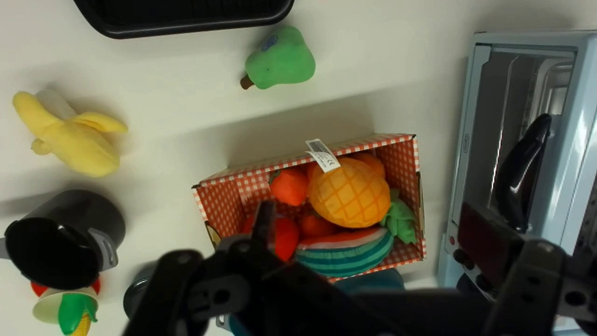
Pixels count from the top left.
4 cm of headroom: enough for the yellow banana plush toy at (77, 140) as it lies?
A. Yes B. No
B.
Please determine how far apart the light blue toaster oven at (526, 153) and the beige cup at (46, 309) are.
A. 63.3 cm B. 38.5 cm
A.
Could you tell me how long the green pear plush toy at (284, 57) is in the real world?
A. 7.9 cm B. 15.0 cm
A.
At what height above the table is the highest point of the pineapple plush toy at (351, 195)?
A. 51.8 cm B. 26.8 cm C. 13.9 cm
C.
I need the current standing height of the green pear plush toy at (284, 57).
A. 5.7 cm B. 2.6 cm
A.
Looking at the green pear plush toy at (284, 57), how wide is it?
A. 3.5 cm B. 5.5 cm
B.
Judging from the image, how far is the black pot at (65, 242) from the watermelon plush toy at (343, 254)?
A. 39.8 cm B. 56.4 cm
A.
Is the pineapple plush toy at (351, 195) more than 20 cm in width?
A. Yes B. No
B.
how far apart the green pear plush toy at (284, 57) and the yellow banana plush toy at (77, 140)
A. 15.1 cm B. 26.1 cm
B.
